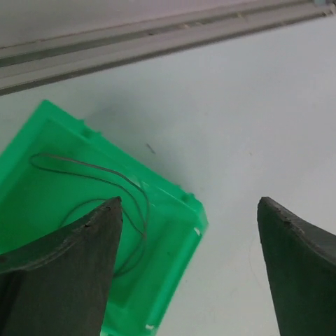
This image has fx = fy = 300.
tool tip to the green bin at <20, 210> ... 18 cm.
